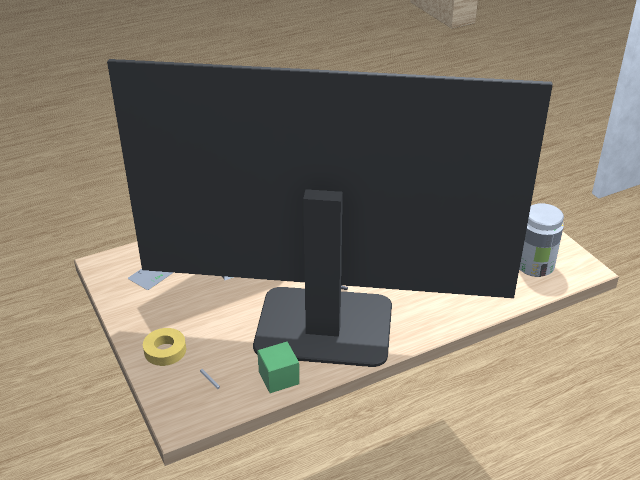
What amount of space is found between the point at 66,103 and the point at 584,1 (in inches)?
114.73

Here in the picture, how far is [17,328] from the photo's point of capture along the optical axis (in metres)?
2.692

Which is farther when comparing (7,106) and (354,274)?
(7,106)

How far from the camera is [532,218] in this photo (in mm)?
1466

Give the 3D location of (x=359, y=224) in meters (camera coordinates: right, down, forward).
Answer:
(0.060, -0.023, 1.283)

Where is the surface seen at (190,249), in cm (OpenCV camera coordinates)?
(-20.6, 1.5, 135.2)

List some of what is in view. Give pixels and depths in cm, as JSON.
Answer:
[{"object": "monitor", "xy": [330, 188], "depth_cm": 124.9}, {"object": "jar", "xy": [542, 240], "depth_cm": 147.1}]

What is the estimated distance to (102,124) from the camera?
372.1cm

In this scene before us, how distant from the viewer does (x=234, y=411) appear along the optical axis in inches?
50.36

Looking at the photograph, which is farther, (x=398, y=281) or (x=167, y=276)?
(x=167, y=276)

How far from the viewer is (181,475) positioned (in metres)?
2.242

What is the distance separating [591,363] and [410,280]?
1434 mm

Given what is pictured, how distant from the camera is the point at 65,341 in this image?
2644 millimetres

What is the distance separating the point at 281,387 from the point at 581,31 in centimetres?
373.8

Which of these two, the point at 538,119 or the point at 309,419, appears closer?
the point at 538,119

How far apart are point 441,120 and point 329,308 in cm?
36.9

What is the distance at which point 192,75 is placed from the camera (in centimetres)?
116.4

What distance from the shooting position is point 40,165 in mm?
3456
